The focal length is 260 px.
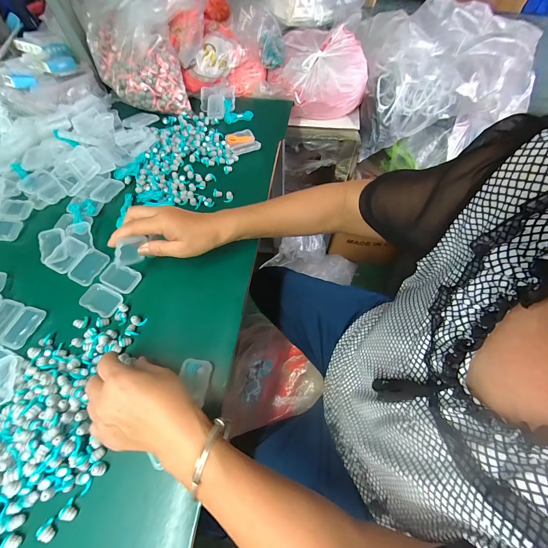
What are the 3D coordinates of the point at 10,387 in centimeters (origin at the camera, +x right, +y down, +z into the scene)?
(-30.7, 13.3, 30.6)

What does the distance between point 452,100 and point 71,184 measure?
34.36 inches

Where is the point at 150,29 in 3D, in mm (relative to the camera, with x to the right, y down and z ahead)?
(-247, -490, 527)

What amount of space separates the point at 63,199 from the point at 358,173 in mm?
787

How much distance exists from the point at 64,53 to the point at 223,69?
0.39 m

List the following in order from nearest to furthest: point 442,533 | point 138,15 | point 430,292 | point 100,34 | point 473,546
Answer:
point 473,546
point 442,533
point 430,292
point 138,15
point 100,34

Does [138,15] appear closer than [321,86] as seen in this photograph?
Yes

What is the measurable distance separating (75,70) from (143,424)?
792 mm

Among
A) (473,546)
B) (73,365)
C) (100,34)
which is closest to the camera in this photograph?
(473,546)

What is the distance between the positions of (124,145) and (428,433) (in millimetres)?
628

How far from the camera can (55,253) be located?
15.65 inches

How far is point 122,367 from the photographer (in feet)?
0.84

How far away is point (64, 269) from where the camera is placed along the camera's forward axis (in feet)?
1.28

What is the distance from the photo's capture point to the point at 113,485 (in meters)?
0.28

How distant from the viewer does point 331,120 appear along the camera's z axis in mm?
676

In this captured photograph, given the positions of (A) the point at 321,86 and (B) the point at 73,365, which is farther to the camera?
(A) the point at 321,86

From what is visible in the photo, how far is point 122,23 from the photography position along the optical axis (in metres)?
0.52

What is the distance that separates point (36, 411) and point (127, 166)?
40.1cm

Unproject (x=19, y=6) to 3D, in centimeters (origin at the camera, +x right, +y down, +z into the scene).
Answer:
(-80.5, -84.6, 83.1)

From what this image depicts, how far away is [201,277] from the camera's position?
15.19 inches

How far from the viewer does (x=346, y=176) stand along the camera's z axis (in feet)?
2.66

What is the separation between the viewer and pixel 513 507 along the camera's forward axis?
0.515 ft

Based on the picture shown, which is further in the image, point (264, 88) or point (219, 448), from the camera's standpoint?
point (264, 88)
